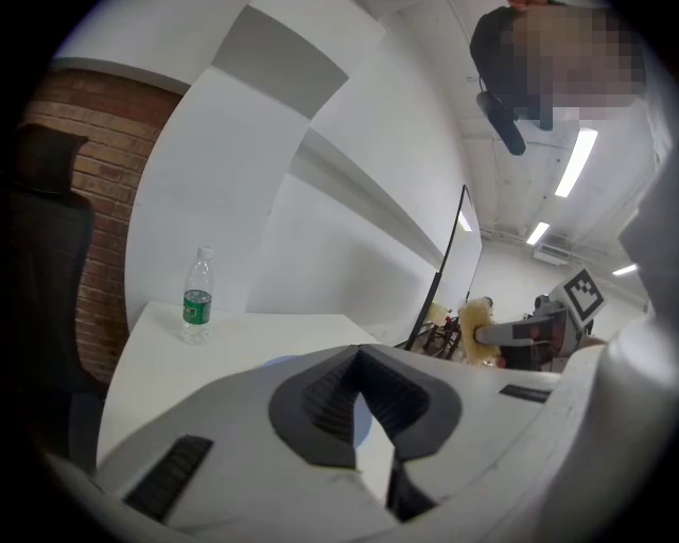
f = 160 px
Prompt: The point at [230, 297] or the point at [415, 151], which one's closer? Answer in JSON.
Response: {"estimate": "point at [230, 297]"}

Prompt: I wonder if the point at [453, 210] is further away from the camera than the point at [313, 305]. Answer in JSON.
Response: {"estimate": true}

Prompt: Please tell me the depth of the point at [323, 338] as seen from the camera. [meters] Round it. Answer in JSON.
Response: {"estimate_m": 0.60}

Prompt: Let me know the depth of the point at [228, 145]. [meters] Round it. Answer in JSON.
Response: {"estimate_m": 0.34}

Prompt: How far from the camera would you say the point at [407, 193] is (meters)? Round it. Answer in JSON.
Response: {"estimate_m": 1.07}

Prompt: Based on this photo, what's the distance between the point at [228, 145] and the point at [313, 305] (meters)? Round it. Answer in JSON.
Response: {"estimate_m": 0.89}

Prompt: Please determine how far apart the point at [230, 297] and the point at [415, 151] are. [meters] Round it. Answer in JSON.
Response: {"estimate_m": 1.47}

